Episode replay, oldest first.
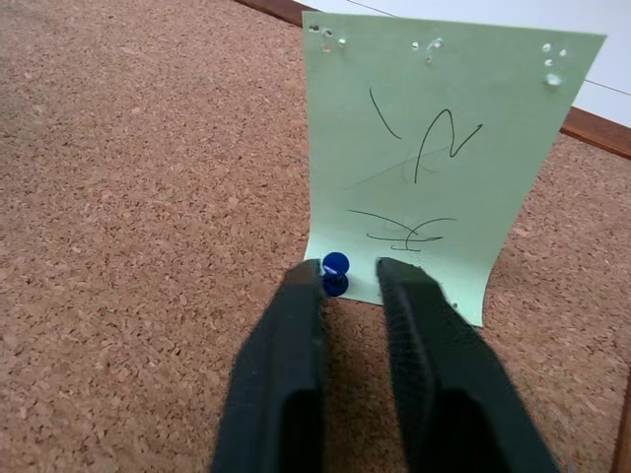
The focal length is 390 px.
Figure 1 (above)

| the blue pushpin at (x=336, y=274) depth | 10.0 cm |
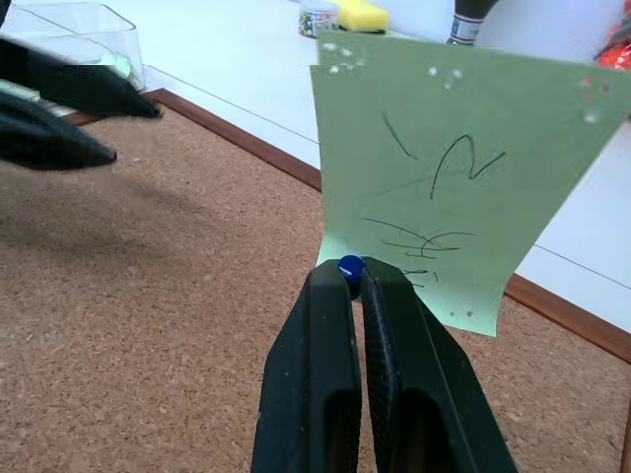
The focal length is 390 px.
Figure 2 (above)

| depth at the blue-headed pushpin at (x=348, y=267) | 10.4 cm |
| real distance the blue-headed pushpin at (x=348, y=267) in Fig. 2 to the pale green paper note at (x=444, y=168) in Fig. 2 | 3.5 cm |
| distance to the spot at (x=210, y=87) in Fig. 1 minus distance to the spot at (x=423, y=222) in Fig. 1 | 5.9 cm |
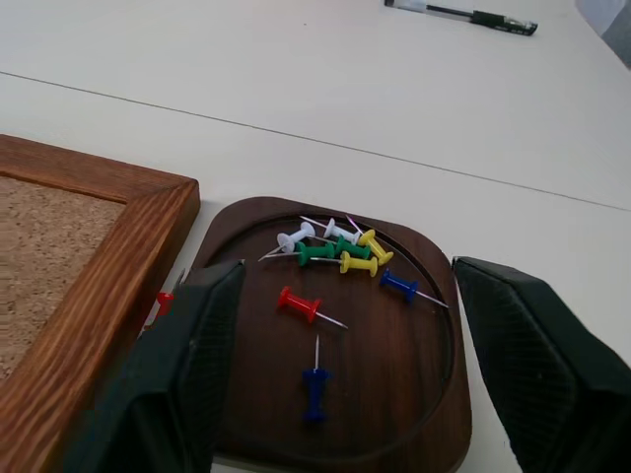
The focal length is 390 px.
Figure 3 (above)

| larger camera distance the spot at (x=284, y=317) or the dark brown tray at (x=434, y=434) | the spot at (x=284, y=317) |
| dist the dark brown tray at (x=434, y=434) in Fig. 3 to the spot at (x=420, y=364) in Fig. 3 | 2.2 cm |
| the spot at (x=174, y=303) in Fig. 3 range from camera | 7.2 cm |
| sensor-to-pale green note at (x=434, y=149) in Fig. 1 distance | 8.7 cm |
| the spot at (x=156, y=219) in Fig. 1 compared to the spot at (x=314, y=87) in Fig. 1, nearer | the spot at (x=314, y=87) in Fig. 1 |
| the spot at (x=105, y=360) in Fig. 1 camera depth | 9.1 cm |
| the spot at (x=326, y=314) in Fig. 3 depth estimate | 13.6 cm |
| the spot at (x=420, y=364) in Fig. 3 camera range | 12.7 cm |
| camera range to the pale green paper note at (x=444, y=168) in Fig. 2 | 8.6 cm |
